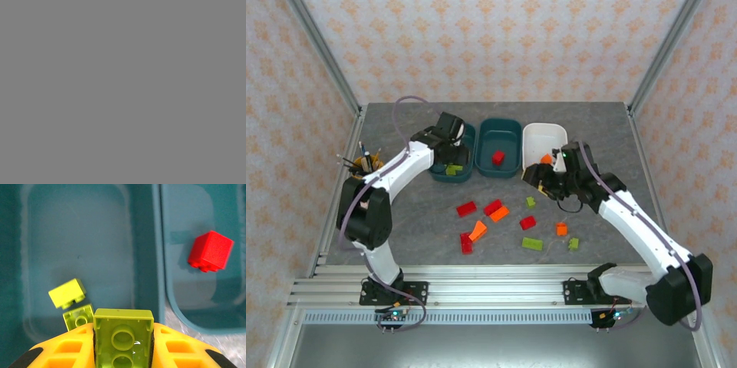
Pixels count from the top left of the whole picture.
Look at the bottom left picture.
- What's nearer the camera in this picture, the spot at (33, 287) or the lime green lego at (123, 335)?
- the lime green lego at (123, 335)
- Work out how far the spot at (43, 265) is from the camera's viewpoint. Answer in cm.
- About 18.5 centimeters.
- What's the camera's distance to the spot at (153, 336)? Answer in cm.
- Somewhere near 7.9 centimeters.
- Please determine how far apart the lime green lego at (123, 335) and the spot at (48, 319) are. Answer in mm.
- About 138 millimeters apart.
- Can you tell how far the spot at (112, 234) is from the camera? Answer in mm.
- Depth: 198 millimeters.
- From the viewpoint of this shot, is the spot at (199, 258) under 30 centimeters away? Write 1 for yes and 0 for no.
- 1
